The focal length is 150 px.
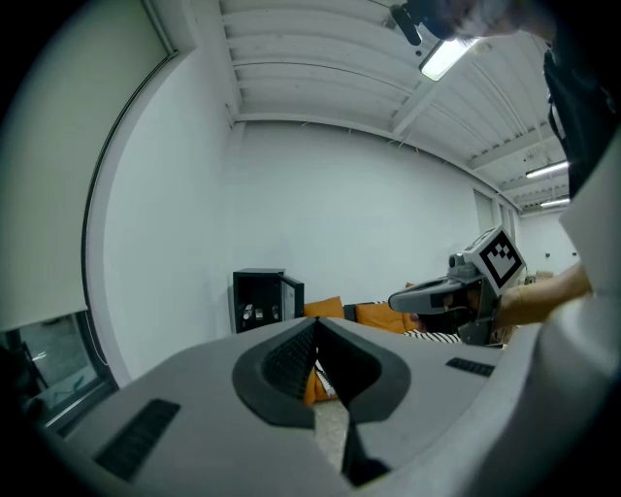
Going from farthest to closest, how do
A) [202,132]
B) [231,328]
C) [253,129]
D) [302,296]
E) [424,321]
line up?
[253,129]
[231,328]
[202,132]
[302,296]
[424,321]

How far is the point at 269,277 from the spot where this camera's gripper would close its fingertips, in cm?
101.2

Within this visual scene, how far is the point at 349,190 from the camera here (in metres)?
1.545

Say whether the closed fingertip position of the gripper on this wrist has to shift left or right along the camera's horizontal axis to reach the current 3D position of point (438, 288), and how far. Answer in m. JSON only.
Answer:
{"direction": "right", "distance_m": 0.156}

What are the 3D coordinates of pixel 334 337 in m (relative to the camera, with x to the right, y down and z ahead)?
(0.012, 0.055, 0.079)

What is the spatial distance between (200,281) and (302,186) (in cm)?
131.8

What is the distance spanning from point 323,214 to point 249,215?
74.7cm

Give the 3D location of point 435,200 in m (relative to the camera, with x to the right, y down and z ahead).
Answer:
(1.756, -0.662, 1.740)

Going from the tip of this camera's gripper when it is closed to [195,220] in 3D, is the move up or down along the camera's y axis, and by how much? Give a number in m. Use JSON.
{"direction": "up", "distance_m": 0.252}

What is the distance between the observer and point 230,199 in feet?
4.341

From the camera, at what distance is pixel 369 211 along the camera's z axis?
1560 mm

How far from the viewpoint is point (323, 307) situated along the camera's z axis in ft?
4.233

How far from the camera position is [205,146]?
37.62 inches

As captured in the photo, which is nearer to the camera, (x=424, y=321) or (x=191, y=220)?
(x=424, y=321)

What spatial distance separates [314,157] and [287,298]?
148.6cm

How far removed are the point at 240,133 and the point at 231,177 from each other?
0.605 m

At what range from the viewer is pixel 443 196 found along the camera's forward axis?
70.10 inches

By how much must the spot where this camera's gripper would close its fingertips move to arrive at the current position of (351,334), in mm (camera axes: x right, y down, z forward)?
(13, -3, -36)

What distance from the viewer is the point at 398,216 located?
1.613 metres

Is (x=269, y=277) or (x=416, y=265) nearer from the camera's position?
(x=269, y=277)

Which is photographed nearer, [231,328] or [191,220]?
[191,220]

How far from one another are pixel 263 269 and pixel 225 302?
0.510m

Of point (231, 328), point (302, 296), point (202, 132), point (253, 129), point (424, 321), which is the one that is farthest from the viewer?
point (253, 129)

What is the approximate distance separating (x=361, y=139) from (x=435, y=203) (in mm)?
1384

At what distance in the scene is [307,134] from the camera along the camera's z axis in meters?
1.530

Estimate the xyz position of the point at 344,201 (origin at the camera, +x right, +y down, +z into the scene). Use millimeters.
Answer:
(323, -478, 1527)

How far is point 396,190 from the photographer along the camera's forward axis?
1640 mm
